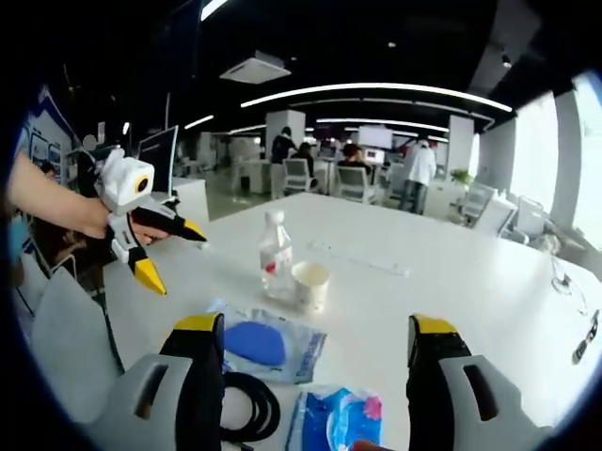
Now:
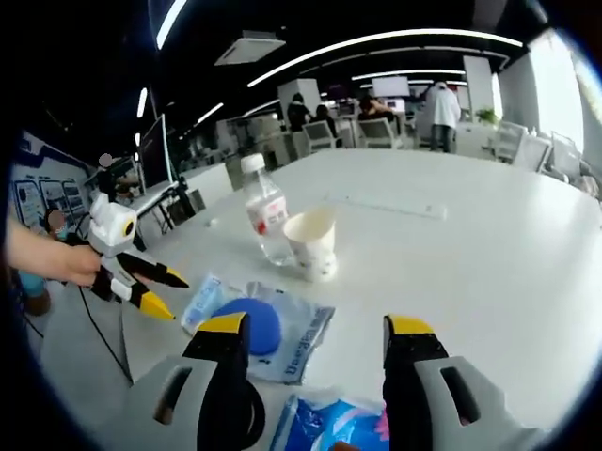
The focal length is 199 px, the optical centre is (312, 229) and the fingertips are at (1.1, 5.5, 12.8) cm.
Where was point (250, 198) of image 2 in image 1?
[263, 242]
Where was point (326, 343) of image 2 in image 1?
[323, 357]
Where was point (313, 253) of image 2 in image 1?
[314, 294]
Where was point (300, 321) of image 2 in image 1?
[301, 341]
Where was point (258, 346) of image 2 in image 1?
[269, 358]
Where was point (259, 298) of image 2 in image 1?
[263, 322]
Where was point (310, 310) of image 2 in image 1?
[308, 334]
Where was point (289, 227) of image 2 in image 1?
[295, 272]
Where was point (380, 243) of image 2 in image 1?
[357, 291]
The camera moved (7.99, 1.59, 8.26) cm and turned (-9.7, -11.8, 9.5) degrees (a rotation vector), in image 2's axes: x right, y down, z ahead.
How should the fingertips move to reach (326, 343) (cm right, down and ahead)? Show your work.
Same point in image 1: (323, 357)
Lens distortion: large, but it has little effect on this depth
With the camera's turn undone = (323, 357) rotated by (9.7, 11.8, -9.5) degrees = (380, 311)
Shift in x = 380 - 326 = 54 px
Pixels from centre = 380 - 312 = 68 px
Depth = (focal length * move right - pixels from centre * move ahead) / shift = (199 * 7.99 - 68 * 8.26) / 54 = (1590.01 - 561.68) / 54 = 1028.33 / 54 = 19.0 cm
Right of the camera ~ 1.5 cm
Down from the camera ~ 12.4 cm
From the fingertips = (right, down, depth) - fingertips = (1.5, 12.4, 19.0) - (1.1, 5.5, 12.8) = (0.4, 6.9, 6.2) cm
Between the fingers? no
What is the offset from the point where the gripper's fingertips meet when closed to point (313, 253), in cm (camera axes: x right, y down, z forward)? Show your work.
Same point in image 1: (314, 294)
Lens distortion: small
With the camera's turn undone = (314, 294) rotated by (9.7, 11.8, -9.5) degrees = (363, 255)
Shift in x = 363 - 313 = 50 px
Pixels from centre = 363 - 312 = 51 px
Depth = (focal length * move right - pixels from centre * move ahead) / shift = (199 * 7.99 - 51 * 8.26) / 50 = (1590.01 - 421.26) / 50 = 1168.75 / 50 = 23.4 cm
Right of the camera = (x - centre x) * depth / focal length = (313 - 312) * 23.4 / 199 = 0.1 cm
Down from the camera = (y - centre y) * depth / focal length = (253 - 229) * 23.4 / 199 = 2.8 cm
From the fingertips = (right, down, depth) - fingertips = (0.1, 2.8, 23.4) - (1.1, 5.5, 12.8) = (-1.0, -2.7, 10.6) cm
Between the fingers? no
